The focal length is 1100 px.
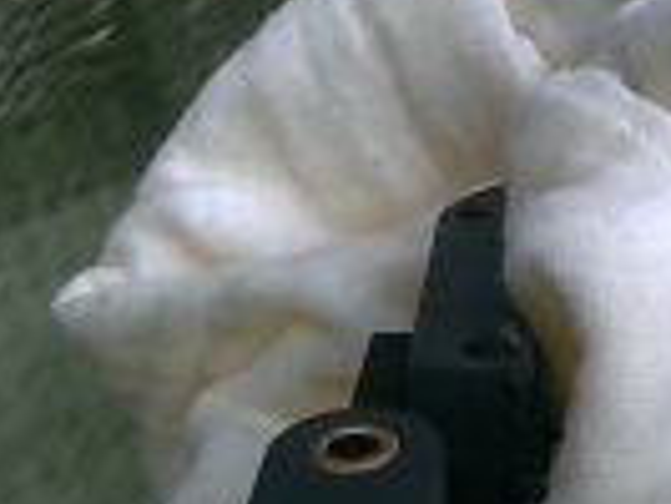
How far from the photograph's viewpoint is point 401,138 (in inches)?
5.56

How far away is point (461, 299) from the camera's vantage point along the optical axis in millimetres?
88

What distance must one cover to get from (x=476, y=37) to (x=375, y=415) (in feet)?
0.222

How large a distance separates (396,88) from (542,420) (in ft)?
0.215

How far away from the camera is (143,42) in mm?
346

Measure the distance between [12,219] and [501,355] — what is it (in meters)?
0.287

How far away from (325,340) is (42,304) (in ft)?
0.735

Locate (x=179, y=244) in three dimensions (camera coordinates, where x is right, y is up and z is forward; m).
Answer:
(-0.018, 0.001, 0.141)

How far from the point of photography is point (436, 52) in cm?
13.6

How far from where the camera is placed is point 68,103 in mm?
368

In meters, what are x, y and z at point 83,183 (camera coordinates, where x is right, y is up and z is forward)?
(-0.074, 0.021, 0.356)

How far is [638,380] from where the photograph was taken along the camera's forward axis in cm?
7.9

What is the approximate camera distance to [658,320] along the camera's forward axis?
0.080 m

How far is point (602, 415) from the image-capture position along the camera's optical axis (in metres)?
0.079

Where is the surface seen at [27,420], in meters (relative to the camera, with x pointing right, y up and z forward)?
(-0.078, -0.044, 0.311)

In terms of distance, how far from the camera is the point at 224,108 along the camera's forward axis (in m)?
0.150

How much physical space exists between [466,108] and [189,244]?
0.038 metres
